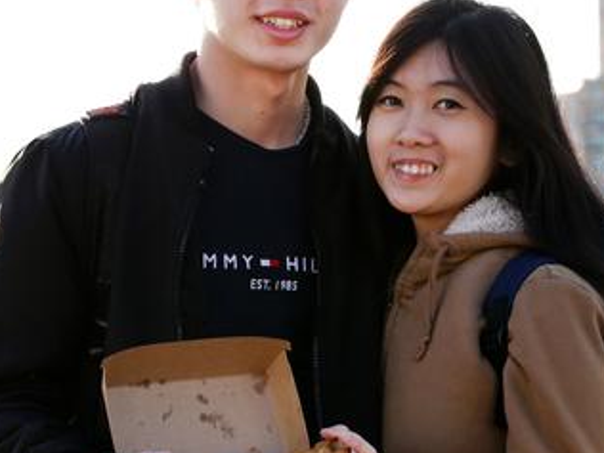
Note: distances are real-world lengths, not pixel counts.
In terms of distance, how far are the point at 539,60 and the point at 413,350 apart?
0.40 meters

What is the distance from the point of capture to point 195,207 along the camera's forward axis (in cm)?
226

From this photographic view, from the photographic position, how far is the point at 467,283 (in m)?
2.20

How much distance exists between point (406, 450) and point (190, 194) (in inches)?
15.3

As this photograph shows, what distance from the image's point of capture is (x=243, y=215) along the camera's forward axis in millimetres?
2305

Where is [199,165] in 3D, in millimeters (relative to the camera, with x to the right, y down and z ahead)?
(-122, -73, 2295)

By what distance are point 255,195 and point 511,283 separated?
0.37 meters

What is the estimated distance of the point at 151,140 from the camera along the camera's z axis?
2289 millimetres

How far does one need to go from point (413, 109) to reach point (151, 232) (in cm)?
35

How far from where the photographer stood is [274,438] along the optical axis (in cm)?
198

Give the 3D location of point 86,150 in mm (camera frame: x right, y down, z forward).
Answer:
(-252, -90, 2243)

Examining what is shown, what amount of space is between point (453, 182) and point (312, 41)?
259 mm

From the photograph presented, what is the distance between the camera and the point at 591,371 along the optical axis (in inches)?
81.0

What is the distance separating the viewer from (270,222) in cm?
232

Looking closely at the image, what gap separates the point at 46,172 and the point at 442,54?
1.63 ft

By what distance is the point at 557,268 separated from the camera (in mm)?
2125

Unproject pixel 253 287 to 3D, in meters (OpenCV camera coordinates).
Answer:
(-0.06, 0.07, 2.27)

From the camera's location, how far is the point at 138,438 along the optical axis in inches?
77.0
